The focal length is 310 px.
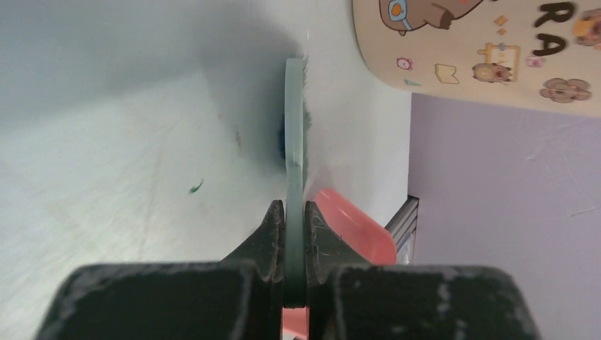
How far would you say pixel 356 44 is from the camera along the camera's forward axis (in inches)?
12.22

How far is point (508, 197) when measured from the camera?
48.9cm

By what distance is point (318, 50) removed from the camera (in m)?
0.268

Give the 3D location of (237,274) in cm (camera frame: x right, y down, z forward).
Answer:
(-0.7, 1.1, 3.3)

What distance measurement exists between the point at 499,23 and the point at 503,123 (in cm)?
27.6

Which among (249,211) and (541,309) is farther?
(541,309)

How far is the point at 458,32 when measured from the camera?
0.234 metres

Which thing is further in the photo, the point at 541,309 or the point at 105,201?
the point at 541,309

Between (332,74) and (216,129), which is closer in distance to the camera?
(216,129)

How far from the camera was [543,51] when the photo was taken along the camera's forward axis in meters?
0.208

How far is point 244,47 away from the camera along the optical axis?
0.209 m

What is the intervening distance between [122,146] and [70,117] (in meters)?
0.028

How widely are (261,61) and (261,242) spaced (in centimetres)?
16.8

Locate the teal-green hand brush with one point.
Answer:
(294,127)

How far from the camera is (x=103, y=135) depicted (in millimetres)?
157

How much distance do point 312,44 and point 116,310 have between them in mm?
261

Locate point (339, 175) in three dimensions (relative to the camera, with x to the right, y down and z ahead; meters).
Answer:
(0.043, 0.005, 0.350)

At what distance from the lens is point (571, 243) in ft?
1.510
